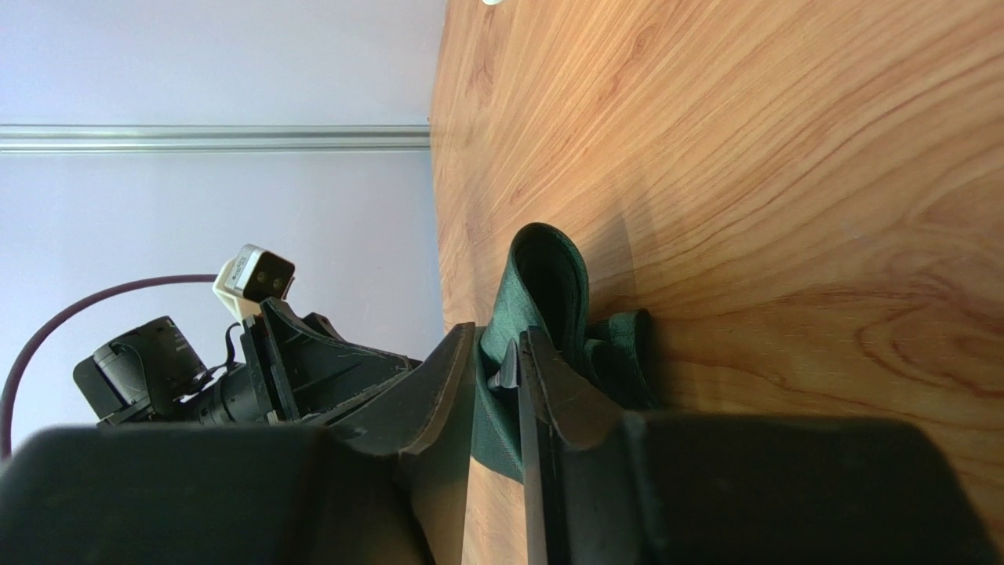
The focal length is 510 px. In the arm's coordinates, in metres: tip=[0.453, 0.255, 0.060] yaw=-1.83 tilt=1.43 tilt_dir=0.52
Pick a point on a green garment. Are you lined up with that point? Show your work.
Green garment: pixel (559, 303)
Where the gripper would land if lowered straight down: (580, 334)
Error right in the image ≈ -0.003 m
Error up in the image ≈ 0.010 m
Image right, in the arm's axes = (cos(yaw), sin(yaw)) = (cos(-1.83), sin(-1.83)) = (-0.256, -0.967)
Image up, in the arm's axes = (-sin(yaw), cos(yaw)) = (0.967, -0.256)
Move = error right × image right + error up × image up = -0.003 × (-0.256, -0.967) + 0.010 × (0.967, -0.256) = (0.010, 0.000) m
New position = tip + move = (0.453, 0.255) + (0.010, 0.000) = (0.463, 0.255) m
Length of the move = √(0.010² + 0.000²) = 0.010 m
Lined up (within 0.02 m)? 0.010 < 0.02, so yes
